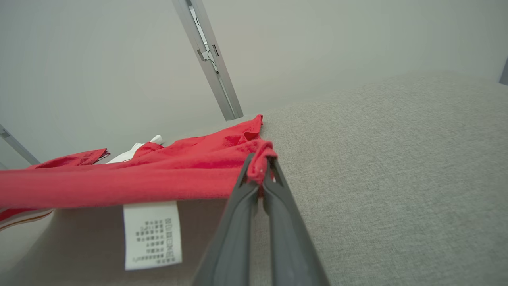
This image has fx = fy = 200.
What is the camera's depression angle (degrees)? Approx. 34 deg
